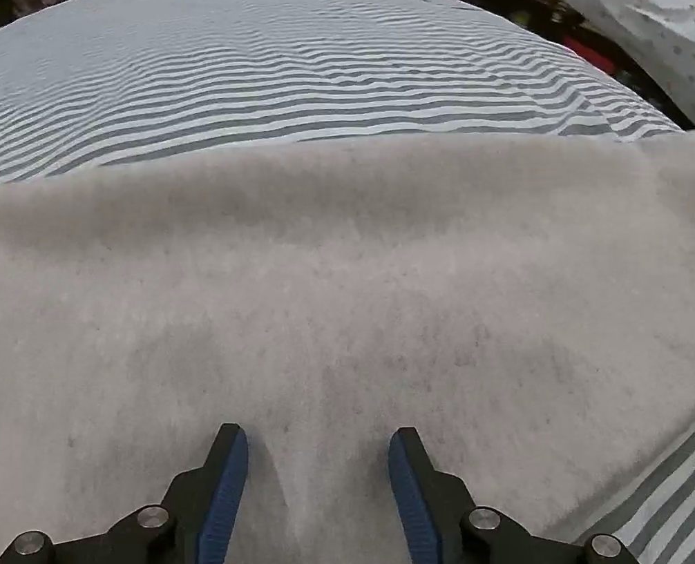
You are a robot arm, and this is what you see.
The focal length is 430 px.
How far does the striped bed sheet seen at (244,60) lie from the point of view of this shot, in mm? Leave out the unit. 343
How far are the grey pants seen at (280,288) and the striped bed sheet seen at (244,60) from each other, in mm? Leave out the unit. 279
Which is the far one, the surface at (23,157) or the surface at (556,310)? surface at (23,157)
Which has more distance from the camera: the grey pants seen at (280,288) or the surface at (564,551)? grey pants seen at (280,288)
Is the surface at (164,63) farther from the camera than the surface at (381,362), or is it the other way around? surface at (164,63)
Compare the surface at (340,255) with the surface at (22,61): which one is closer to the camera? surface at (340,255)
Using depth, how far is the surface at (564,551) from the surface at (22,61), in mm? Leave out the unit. 733
